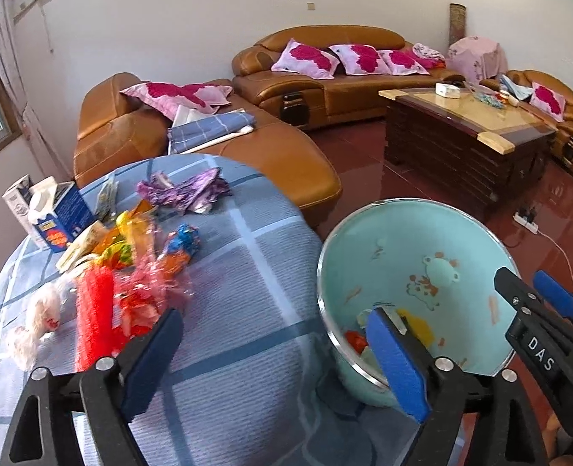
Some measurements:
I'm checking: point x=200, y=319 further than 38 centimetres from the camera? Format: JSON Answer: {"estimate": false}
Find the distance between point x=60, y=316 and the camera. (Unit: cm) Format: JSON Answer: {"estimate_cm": 20.8}
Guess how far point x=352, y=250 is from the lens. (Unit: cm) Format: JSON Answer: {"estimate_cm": 29.2}
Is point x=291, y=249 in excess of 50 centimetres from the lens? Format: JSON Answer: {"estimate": false}
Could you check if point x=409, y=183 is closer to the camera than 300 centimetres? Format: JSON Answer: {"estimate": true}
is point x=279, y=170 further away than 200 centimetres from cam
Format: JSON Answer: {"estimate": false}
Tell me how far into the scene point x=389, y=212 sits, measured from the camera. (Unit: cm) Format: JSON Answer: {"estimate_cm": 29.1}
